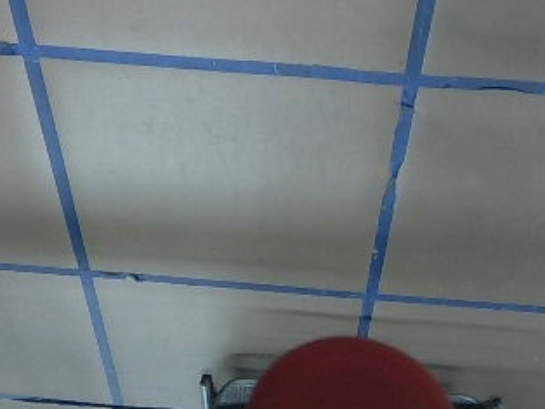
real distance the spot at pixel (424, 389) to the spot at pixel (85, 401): 773 mm.
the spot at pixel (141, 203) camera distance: 606 mm.
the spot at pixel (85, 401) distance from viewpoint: 862 mm.
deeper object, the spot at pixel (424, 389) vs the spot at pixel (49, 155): The spot at pixel (49, 155).
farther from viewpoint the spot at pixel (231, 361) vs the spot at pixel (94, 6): The spot at pixel (231, 361).
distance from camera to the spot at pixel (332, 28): 469 mm.
